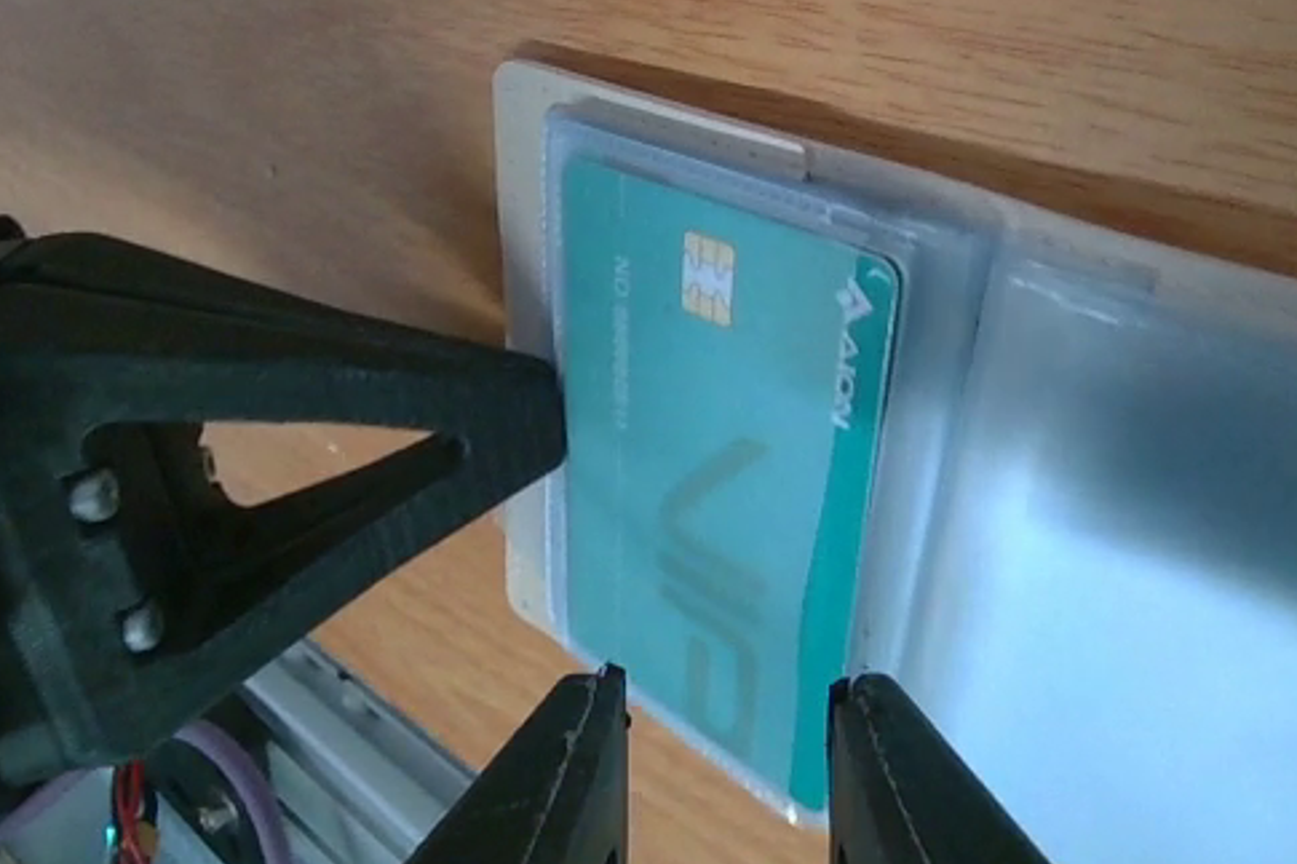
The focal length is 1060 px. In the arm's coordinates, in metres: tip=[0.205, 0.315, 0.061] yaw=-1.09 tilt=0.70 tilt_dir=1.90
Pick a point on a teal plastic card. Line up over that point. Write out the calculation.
Teal plastic card: at (731, 335)
Spot straight below the gripper: (954, 545)
Offset right in the image ≈ -0.033 m
Offset up in the image ≈ 0.019 m
Image right, in the arm's axes = (cos(yaw), sin(yaw)) = (cos(-1.09), sin(-1.09)) = (0.462, -0.887)
Image up, in the arm's axes = (-sin(yaw), cos(yaw)) = (0.887, 0.462)
Move = offset right · image right + offset up · image up = -0.033 · (0.462, -0.887) + 0.019 · (0.887, 0.462) = (0.002, 0.038) m
Target = tip + move = (0.205, 0.315) + (0.002, 0.038) = (0.207, 0.353) m
Distance to move = √(0.002² + 0.038²) = 0.038 m
Lined up already (within 0.02 m)? 0.038 ≥ 0.02, so no
